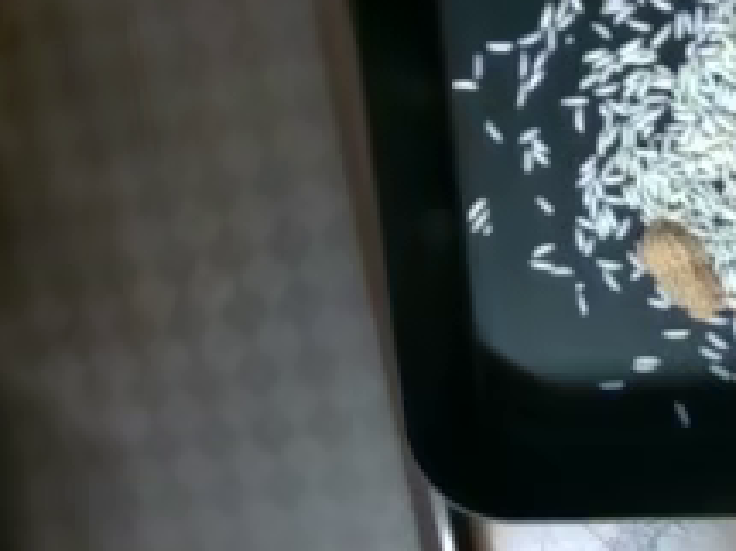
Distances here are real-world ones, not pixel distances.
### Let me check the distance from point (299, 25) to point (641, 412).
~13.8 cm

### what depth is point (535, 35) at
~28.5 cm

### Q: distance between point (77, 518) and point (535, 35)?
~20.2 cm

